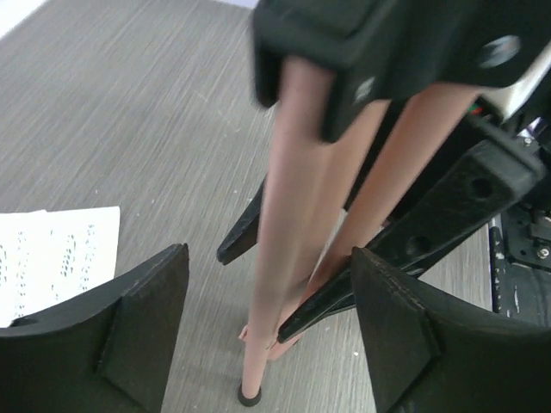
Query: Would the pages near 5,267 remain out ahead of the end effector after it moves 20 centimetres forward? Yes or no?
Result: no
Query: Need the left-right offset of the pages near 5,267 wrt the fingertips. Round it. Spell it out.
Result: twenty-five centimetres left
